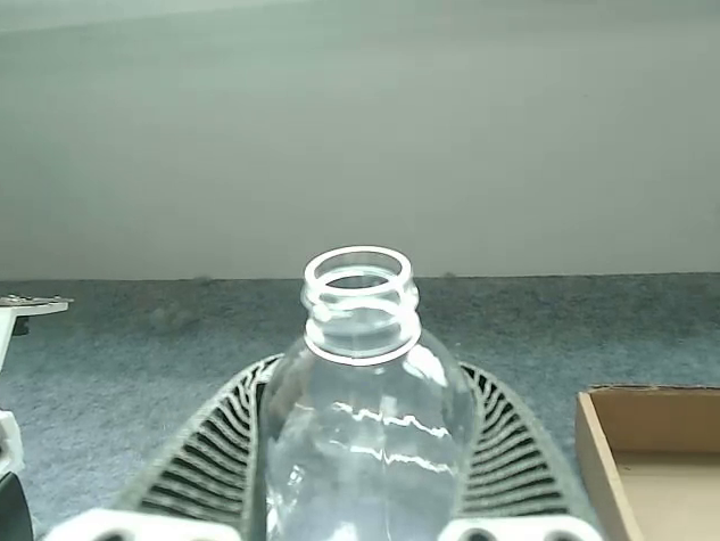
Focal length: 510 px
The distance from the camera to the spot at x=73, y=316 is 49.3 cm.
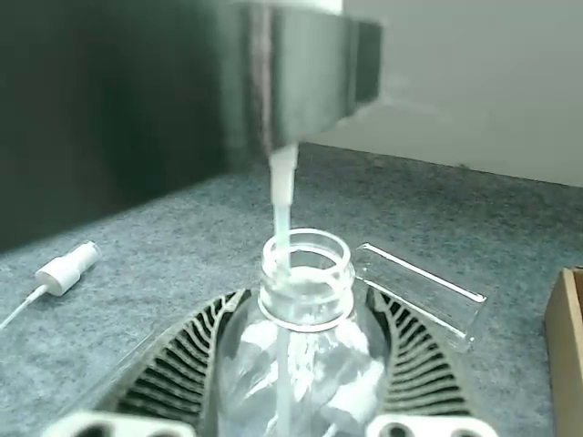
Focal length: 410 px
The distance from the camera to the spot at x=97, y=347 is 25.4 cm.
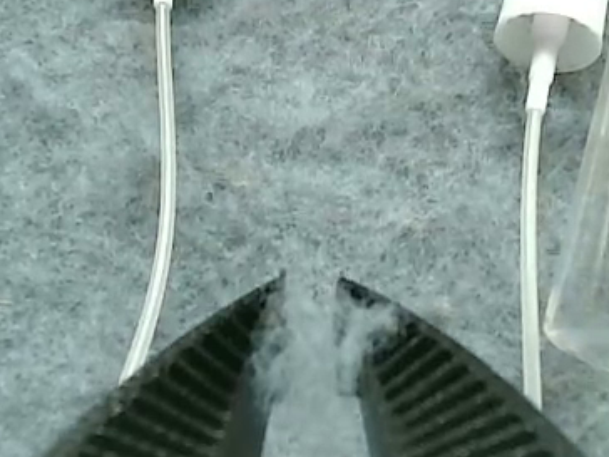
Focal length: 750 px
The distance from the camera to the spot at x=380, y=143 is 17.1 cm.
